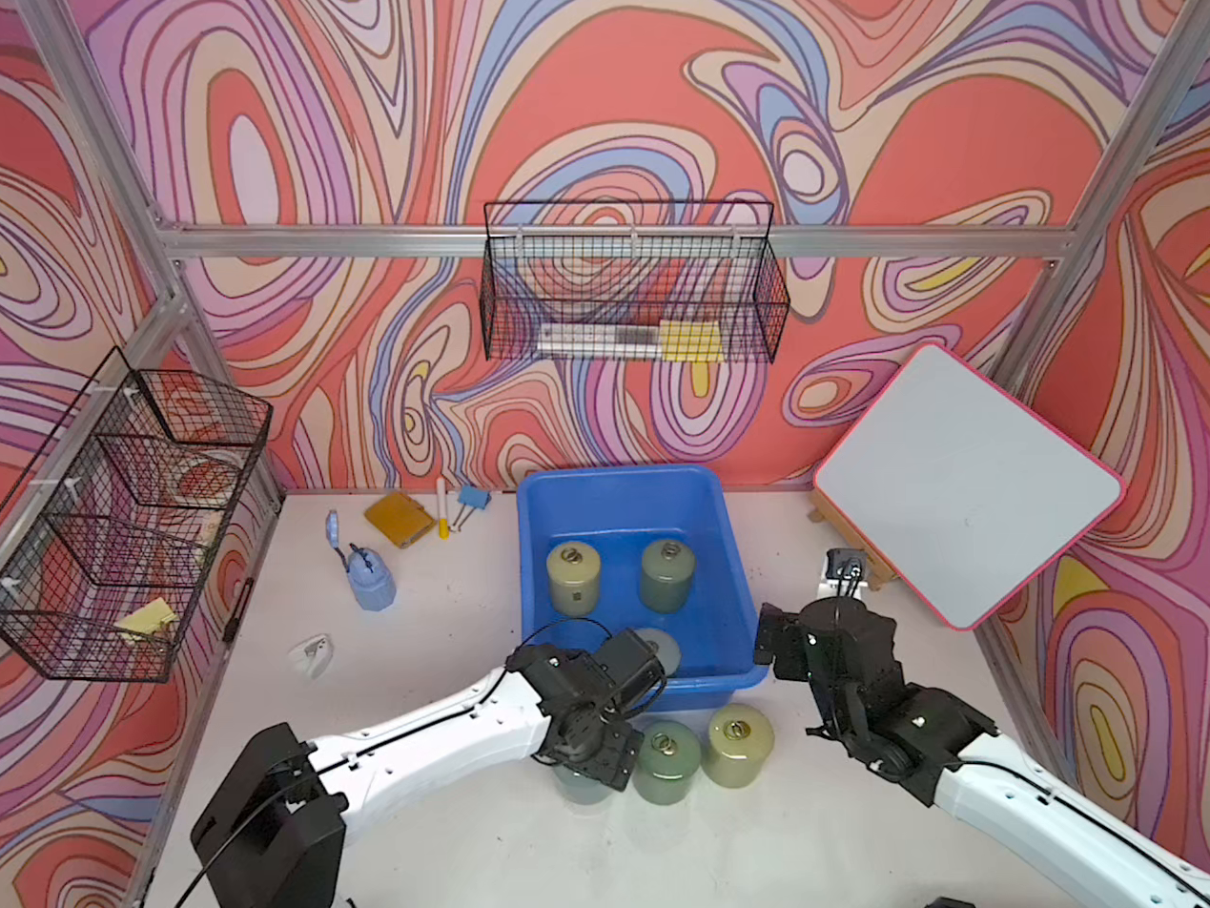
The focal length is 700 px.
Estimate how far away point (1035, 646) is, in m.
1.020
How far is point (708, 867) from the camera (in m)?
0.835
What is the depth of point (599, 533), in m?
1.154
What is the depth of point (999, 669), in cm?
102.7
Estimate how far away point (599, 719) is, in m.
0.598
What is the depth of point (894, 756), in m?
0.548
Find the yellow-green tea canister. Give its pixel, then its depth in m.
(740, 735), 0.836 m
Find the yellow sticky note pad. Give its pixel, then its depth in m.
(402, 521), 1.173 m
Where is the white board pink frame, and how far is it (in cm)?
(964, 494), 114.3 cm
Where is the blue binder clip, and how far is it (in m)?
(471, 498), 1.207 m
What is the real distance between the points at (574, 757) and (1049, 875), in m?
0.385
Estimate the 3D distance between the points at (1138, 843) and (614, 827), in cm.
53.8
